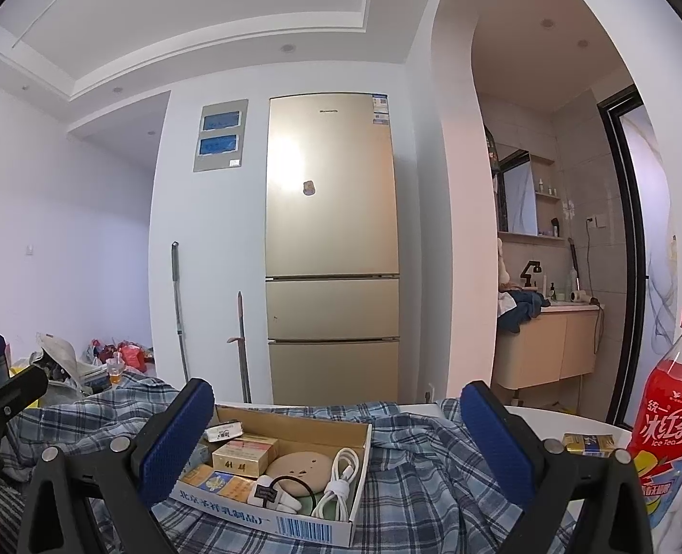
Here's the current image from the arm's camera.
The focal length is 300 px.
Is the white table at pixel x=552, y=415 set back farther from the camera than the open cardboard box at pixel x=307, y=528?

Yes

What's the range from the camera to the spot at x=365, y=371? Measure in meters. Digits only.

1.135

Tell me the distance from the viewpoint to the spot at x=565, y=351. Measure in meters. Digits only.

1.230

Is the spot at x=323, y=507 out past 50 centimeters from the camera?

No

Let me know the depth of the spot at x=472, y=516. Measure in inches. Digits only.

7.2

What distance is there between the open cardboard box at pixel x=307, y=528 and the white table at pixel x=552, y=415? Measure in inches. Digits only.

17.6

